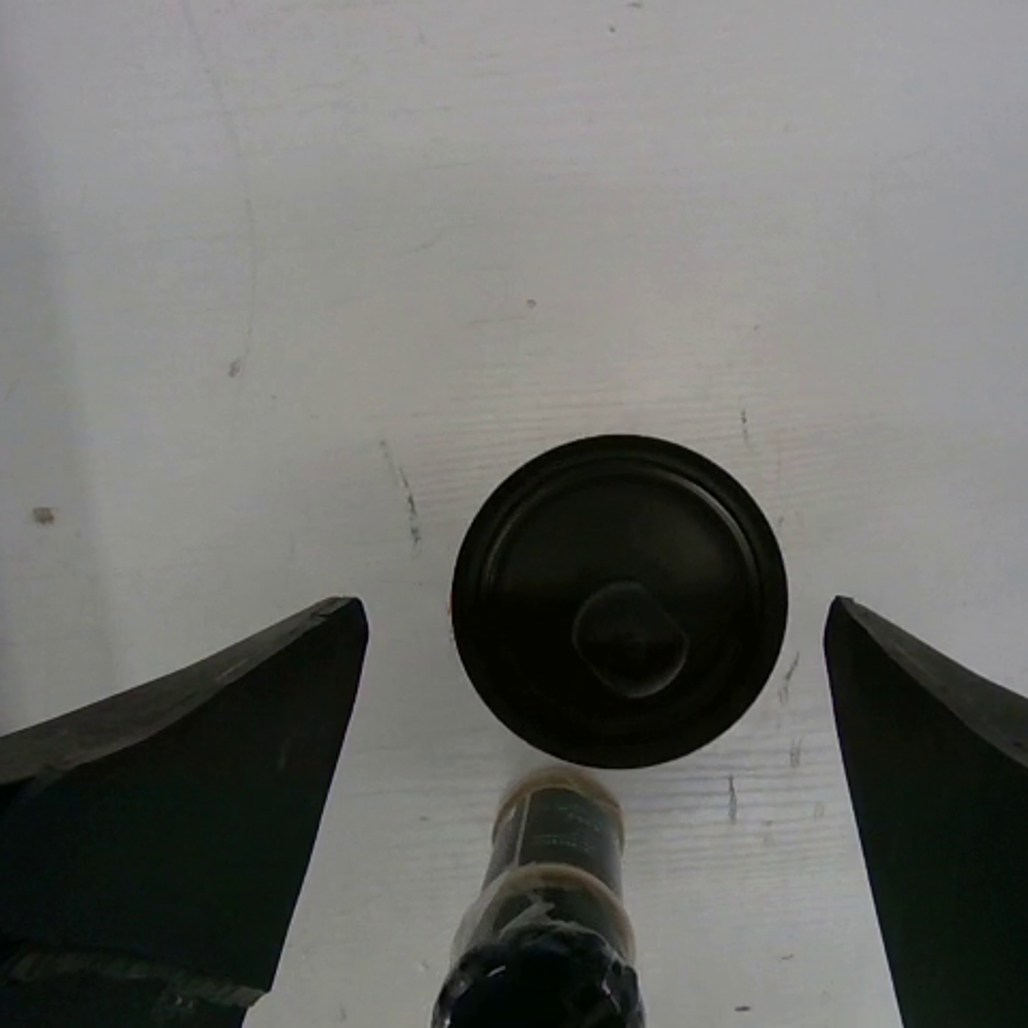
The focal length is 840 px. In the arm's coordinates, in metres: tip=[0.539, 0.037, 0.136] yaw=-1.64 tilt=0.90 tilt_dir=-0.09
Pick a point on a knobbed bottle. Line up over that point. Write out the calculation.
Knobbed bottle: at (553, 889)
Going straight down, the gripper lands at: (592, 620)
Offset right in the picture ≈ -0.009 m
Offset up in the picture ≈ -0.062 m
Picture right, in the arm's axes = (cos(yaw), sin(yaw)) = (cos(-1.64), sin(-1.64)) = (-0.069, -0.998)
Picture up, in the arm's axes = (-sin(yaw), cos(yaw)) = (0.998, -0.069)
Move = offset right × picture right + offset up × picture up = -0.009 × (-0.069, -0.998) + (-0.062) × (0.998, -0.069) = (-0.061, 0.013) m
Goal = tip + move = (0.539, 0.037) + (-0.061, 0.013) = (0.478, 0.050) m
Distance to move = √((-0.061)² + 0.013²) = 0.062 m
Lined up before moving (within 0.02 m)? 0.062 ≥ 0.02, so no
